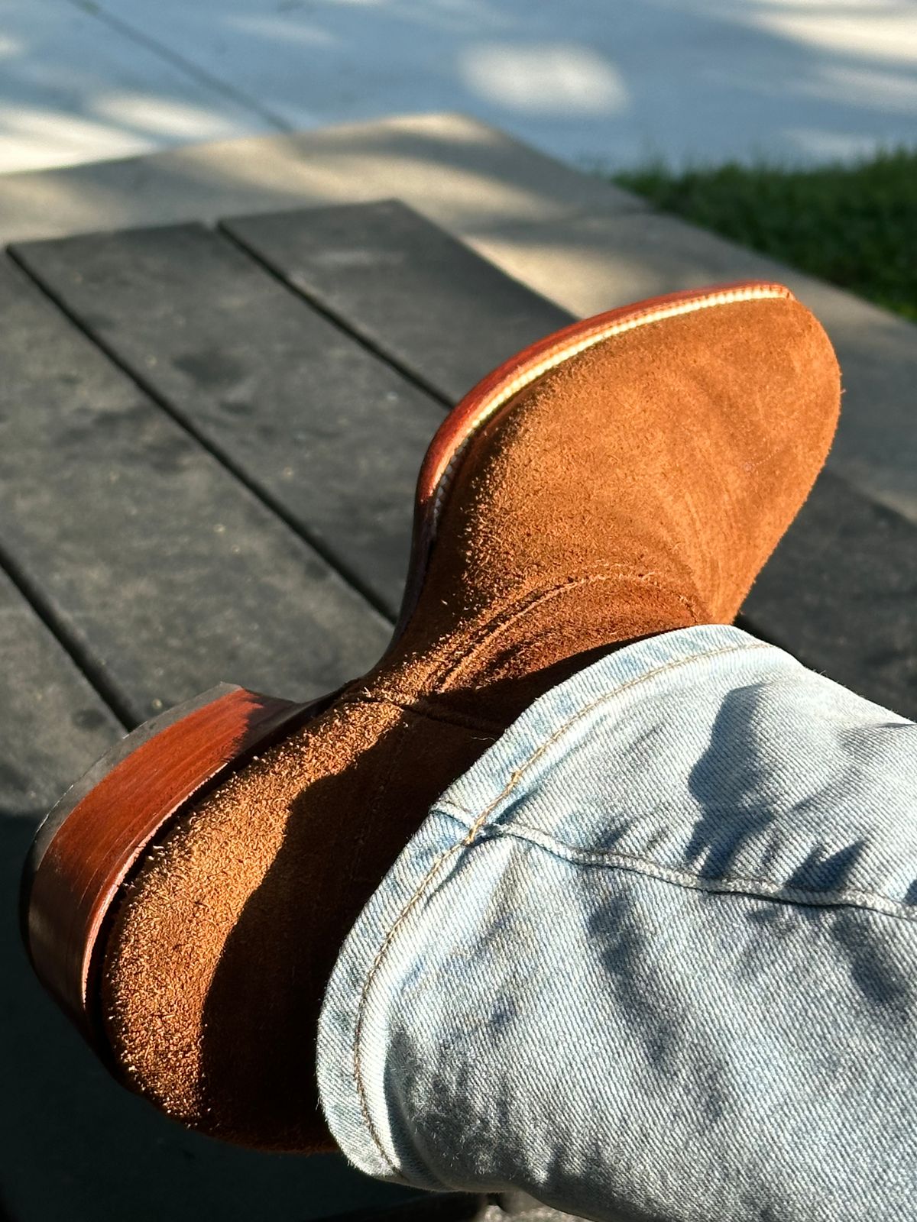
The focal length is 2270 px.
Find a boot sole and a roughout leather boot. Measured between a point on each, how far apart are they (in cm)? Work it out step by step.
Boot sole: at (241, 715), depth ≈ 66.5 cm
Roughout leather boot: at (477, 638), depth ≈ 64.6 cm
Gap in the image plane ≈ 7.3 cm
Depth gap = 66.5 - 64.6 = 1.9 cm
Straight-line distance = √(gap in the image plane² + depth gap²) = √(7.3² + 1.9²) = 7.5 cm
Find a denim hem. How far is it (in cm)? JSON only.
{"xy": [440, 861], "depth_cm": 55.1}
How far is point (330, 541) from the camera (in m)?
0.97
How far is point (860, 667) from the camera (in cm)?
90.2
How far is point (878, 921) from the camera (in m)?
0.51
